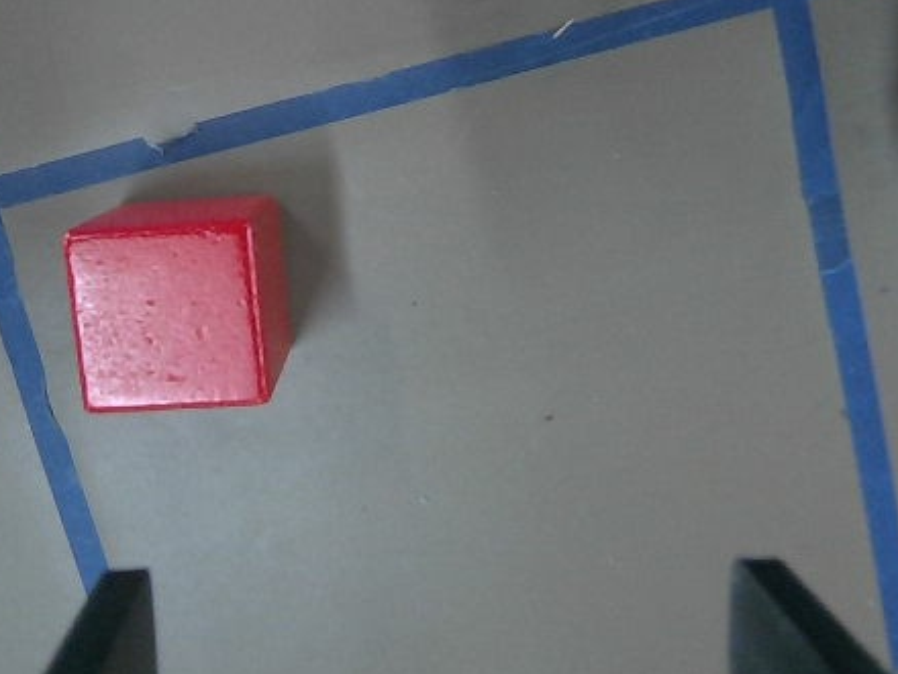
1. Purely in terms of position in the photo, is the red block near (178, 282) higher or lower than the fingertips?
Higher
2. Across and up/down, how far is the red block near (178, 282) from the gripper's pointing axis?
Left: 2.3 in, then up: 1.6 in
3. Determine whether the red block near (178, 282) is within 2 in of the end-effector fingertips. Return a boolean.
False
